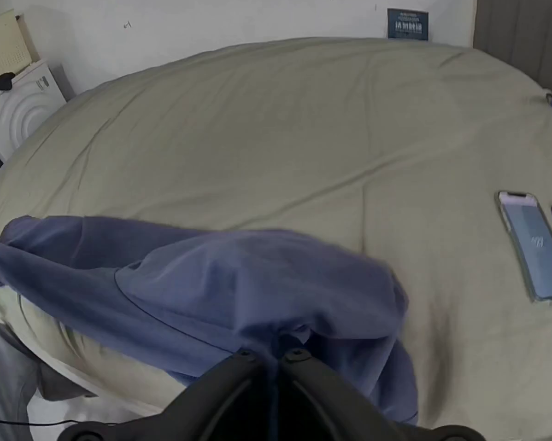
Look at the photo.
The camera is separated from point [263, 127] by 0.405m.
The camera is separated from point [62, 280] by 0.177m.
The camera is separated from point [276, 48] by 0.775m.
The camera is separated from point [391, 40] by 0.734m.
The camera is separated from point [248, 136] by 0.394m.
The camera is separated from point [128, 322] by 0.159m.
